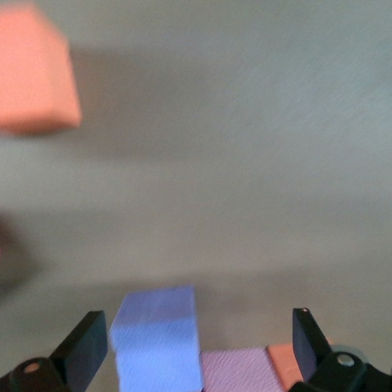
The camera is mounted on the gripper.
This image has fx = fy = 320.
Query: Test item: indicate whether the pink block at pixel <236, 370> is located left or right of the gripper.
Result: Right.
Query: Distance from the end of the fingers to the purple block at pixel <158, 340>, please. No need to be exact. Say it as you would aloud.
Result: Eight centimetres.
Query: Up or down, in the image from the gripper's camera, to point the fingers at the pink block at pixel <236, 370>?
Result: Down.
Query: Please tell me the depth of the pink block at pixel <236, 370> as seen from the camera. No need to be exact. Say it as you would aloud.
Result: Twenty-seven centimetres.
